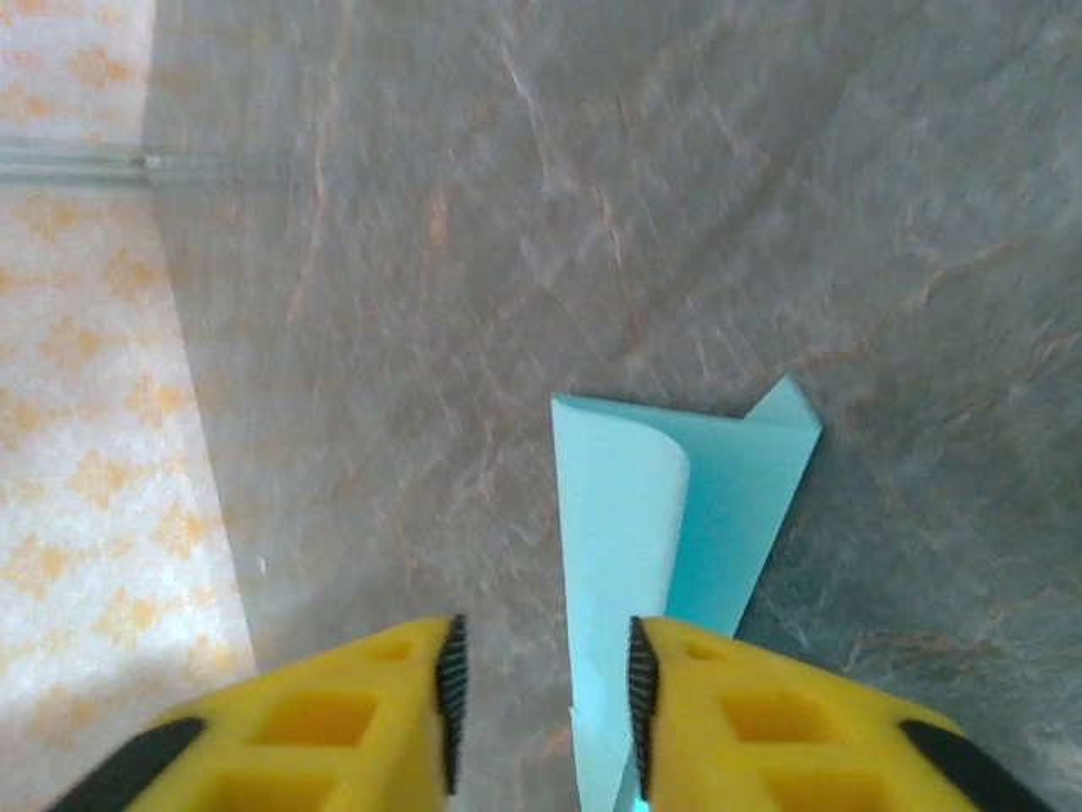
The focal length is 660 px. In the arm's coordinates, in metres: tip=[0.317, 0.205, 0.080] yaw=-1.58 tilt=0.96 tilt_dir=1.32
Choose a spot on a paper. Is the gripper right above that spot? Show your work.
Paper: pixel (673, 498)
Spot straight below the gripper: (816, 530)
Error right in the image ≈ -0.029 m
Error up in the image ≈ 0.000 m
Image right, in the arm's axes = (cos(yaw), sin(yaw)) = (cos(-1.58), sin(-1.58)) = (-0.009, -1.000)
Image up, in the arm's axes = (-sin(yaw), cos(yaw)) = (1.000, -0.009)
Move = error right × image right + error up × image up = -0.029 × (-0.009, -1.000) + 0.000 × (1.000, -0.009) = (0.000, 0.029) m
Target = tip + move = (0.317, 0.205) + (0.000, 0.029) = (0.317, 0.234) m
Length of the move = √(0.000² + 0.029²) = 0.029 m
Lined up (within 0.02 m)? 0.029 ≥ 0.02, so no
